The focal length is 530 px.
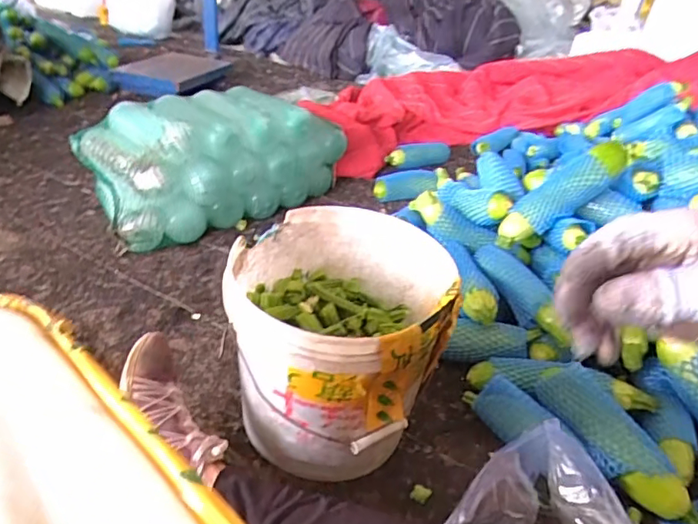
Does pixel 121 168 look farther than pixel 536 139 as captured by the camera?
No

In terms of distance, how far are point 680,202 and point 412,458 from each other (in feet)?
2.03

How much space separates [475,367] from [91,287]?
2.155ft

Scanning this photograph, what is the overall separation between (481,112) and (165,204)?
1.20m

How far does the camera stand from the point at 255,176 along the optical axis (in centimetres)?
113.1

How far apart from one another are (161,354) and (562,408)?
50.7cm

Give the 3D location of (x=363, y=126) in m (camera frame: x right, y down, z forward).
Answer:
(0.039, -0.375, 1.470)

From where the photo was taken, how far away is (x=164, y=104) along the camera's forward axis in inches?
44.08

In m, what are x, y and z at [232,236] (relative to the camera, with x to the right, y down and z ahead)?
(-0.248, -0.055, 1.103)

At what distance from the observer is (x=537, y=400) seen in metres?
0.72

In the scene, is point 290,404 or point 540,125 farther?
point 540,125

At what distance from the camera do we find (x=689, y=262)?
0.941 ft

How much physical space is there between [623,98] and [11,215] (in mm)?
1850

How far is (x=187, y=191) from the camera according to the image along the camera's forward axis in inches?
39.74

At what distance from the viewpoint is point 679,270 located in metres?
0.28

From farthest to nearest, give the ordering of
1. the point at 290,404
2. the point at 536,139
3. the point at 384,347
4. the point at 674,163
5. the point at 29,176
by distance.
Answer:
1. the point at 536,139
2. the point at 29,176
3. the point at 674,163
4. the point at 290,404
5. the point at 384,347

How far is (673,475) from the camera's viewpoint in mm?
637

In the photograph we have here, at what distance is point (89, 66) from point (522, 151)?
61.34 inches

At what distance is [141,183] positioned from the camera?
98.6 cm

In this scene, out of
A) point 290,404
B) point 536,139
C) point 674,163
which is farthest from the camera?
point 536,139

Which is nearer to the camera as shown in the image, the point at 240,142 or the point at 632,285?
the point at 632,285

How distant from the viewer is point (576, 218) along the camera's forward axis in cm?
94.2

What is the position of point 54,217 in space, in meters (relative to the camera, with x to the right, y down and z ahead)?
(-0.628, -0.094, 1.085)
